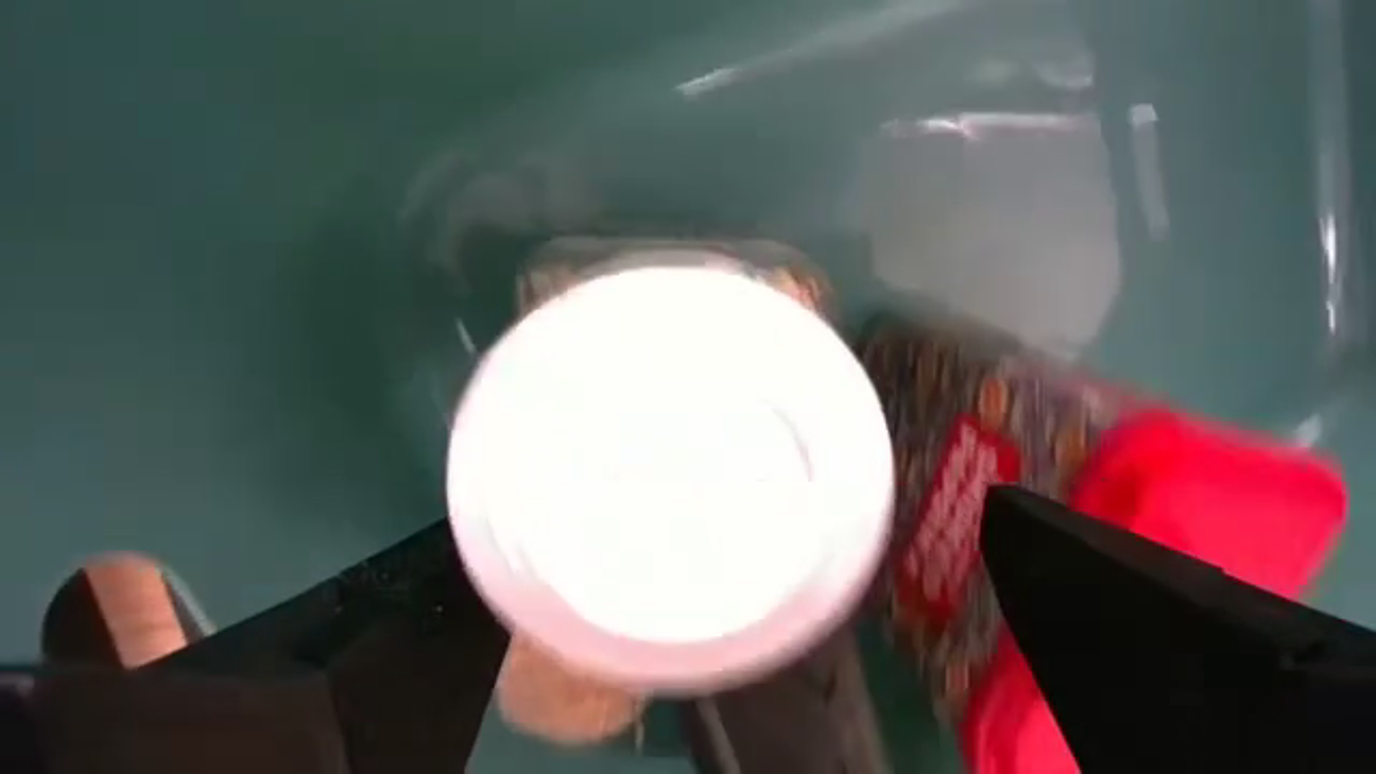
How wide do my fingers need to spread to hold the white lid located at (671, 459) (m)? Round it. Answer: approx. 0.04 metres
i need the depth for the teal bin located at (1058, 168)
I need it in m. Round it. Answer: approx. 0.17 metres
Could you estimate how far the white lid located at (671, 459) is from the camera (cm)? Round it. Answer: approx. 7 centimetres
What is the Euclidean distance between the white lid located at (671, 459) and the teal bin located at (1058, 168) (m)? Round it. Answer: approx. 0.15 metres
